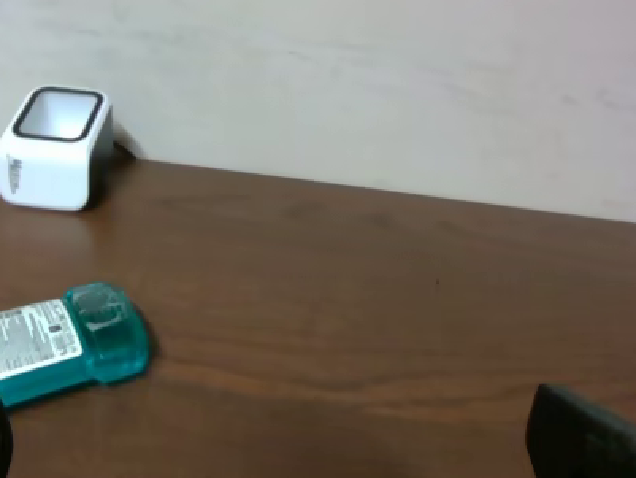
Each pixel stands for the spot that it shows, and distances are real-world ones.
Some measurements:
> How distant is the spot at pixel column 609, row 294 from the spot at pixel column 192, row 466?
15.8 inches
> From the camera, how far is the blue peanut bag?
not in this picture
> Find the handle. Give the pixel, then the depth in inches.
handle not found
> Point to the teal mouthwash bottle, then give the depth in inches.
column 8, row 356, 10.3 inches
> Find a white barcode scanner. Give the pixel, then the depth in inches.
column 54, row 148, 17.3 inches
